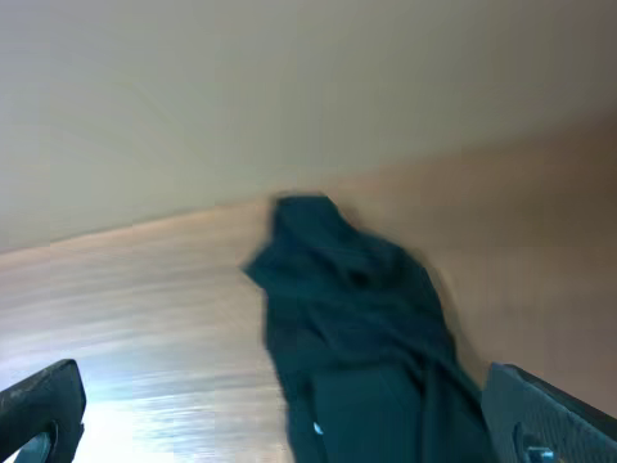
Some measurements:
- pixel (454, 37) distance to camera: 0.38m
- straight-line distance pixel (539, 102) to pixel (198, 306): 0.43m
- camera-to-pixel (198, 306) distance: 0.45m
